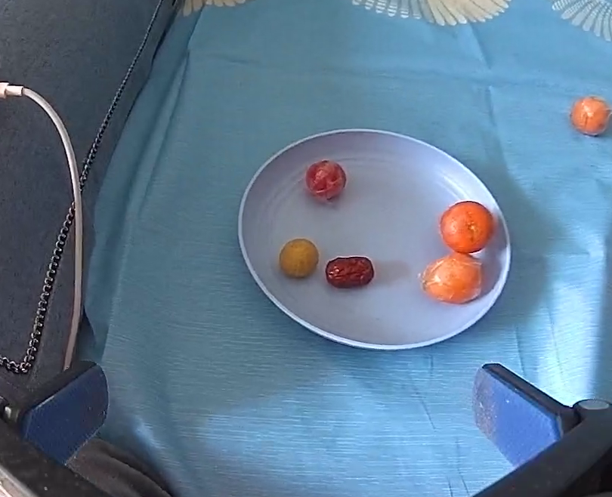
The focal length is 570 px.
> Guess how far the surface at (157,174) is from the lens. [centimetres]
About 42.0 cm.
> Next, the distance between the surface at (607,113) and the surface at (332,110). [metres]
Around 0.269 m.
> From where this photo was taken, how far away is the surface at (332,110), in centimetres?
49.3 cm or so.
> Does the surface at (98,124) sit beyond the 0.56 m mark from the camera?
No.
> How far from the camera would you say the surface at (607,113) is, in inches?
The camera is 18.8 in from the surface at (607,113).
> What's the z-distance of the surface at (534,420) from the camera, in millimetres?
Maybe 106 mm.
